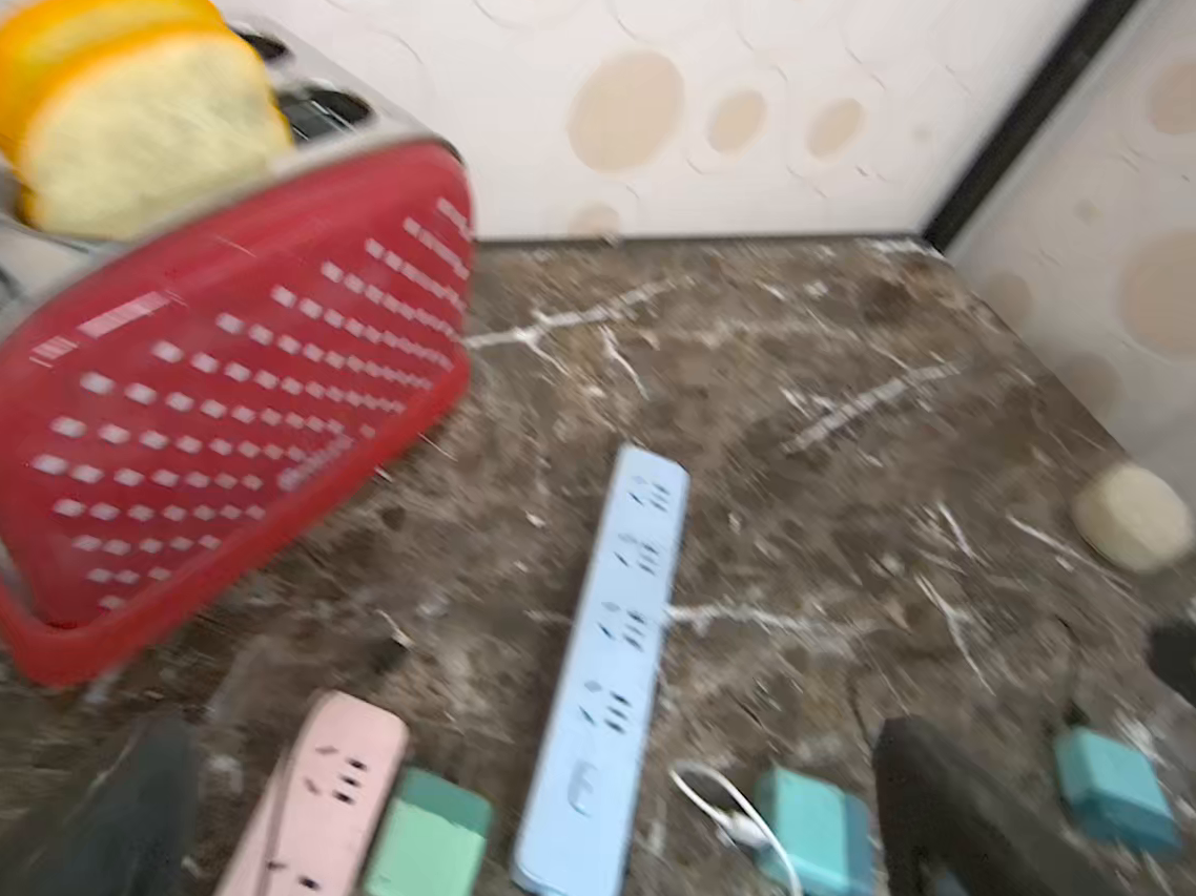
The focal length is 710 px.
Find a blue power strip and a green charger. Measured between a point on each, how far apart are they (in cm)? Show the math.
Blue power strip: at (572, 846), depth ≈ 30.1 cm
Green charger: at (425, 863), depth ≈ 28.7 cm
Offset across the image ≈ 6.1 cm
Depth offset = 30.1 - 28.7 = 1.4 cm
Straight-line distance = sqrt(offset across the image^2 + depth offset^2) = sqrt(6.1^2 + 1.4^2) = 6.3 cm
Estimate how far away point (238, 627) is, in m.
0.357
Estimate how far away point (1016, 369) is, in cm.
64.7
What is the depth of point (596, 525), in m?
0.442
